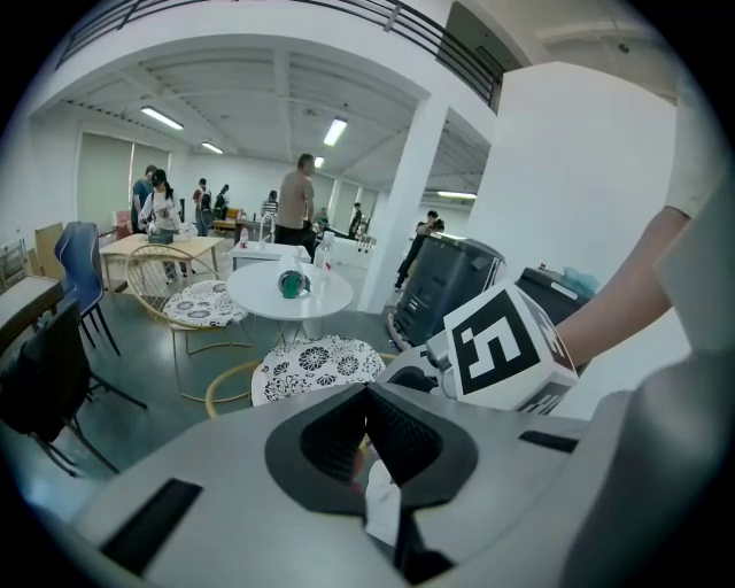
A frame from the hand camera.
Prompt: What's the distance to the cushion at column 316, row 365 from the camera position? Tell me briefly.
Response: I'd estimate 551 millimetres.

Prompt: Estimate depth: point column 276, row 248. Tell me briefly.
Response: Around 1497 millimetres.

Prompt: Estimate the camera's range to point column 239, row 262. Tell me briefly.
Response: Close to 1268 millimetres.

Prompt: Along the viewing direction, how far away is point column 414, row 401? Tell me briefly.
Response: Close to 79 millimetres.

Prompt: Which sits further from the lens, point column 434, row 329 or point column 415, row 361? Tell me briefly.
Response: It would be point column 434, row 329.

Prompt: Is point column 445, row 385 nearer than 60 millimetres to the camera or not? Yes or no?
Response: No

